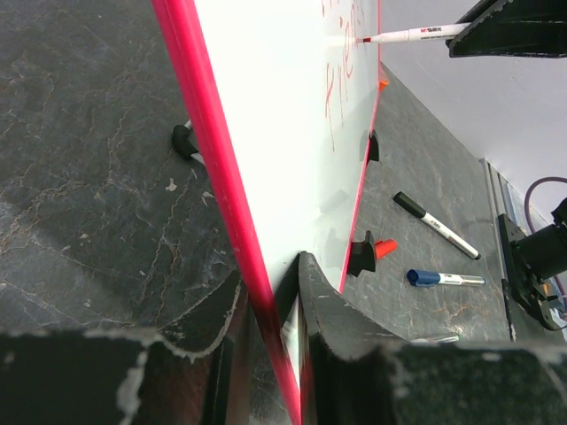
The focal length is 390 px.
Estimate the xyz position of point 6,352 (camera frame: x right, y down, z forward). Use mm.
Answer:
(-24, 12, 33)

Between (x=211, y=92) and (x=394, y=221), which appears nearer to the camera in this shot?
(x=211, y=92)

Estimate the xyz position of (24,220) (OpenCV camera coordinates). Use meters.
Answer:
(-0.118, 0.003, 0.172)

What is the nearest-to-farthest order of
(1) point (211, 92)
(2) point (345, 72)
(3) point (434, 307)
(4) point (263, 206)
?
(1) point (211, 92) → (4) point (263, 206) → (2) point (345, 72) → (3) point (434, 307)

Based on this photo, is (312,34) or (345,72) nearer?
(312,34)

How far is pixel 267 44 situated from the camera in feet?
0.339

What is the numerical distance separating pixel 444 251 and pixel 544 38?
0.226m

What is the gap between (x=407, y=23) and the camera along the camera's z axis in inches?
27.57

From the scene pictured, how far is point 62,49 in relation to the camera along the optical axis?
24.3 centimetres

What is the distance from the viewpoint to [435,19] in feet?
2.245

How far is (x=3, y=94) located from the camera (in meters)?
0.200

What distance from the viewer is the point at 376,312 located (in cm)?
29.3

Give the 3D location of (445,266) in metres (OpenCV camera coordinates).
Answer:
(0.171, 0.058, 0.406)

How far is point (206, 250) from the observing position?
227mm

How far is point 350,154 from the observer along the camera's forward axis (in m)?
0.256

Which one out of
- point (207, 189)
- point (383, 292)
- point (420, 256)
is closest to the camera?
point (207, 189)

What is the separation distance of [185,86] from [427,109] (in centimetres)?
74.4

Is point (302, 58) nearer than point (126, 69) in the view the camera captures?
Yes

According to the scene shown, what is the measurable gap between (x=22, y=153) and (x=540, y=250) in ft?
1.929

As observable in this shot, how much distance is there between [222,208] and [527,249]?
0.572m

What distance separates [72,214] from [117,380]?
180mm

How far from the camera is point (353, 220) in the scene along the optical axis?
0.283 metres

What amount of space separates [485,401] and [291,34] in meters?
0.118
